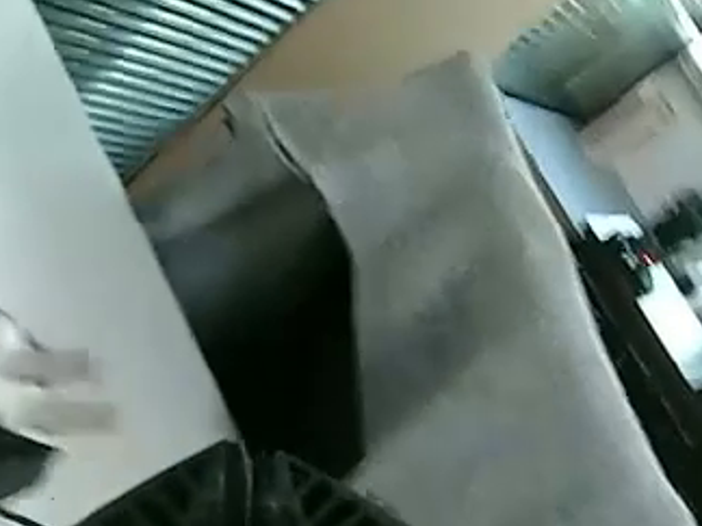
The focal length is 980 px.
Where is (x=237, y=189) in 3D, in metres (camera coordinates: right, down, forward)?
(-0.078, -0.050, 0.669)

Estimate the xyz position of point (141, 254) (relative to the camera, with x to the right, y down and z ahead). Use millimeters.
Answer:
(-146, -6, 679)

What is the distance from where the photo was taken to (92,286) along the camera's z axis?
2.027 ft

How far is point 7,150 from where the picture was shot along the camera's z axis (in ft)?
2.093

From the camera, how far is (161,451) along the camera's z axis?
0.576m

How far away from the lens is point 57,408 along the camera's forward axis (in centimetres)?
16.9

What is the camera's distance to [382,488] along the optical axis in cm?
49.9

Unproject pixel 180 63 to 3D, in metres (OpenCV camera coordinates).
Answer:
(-0.201, -0.235, 1.166)

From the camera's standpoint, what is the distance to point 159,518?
109mm

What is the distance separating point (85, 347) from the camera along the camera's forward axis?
581 mm

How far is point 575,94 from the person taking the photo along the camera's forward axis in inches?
89.42

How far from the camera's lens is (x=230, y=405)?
68.4cm
